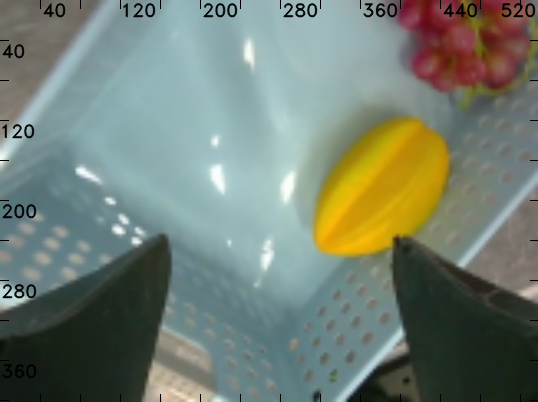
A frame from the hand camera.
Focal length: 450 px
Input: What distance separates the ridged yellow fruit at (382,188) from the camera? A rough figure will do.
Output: 25 cm.
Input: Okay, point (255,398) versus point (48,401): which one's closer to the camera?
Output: Point (48,401).
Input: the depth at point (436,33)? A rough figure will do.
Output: 25 cm.
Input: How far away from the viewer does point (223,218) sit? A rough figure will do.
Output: 29 cm.
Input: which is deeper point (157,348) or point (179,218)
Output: Point (179,218).
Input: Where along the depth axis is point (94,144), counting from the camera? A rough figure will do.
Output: 26 cm.
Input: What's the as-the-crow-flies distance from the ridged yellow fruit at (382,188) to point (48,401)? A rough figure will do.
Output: 21 cm.
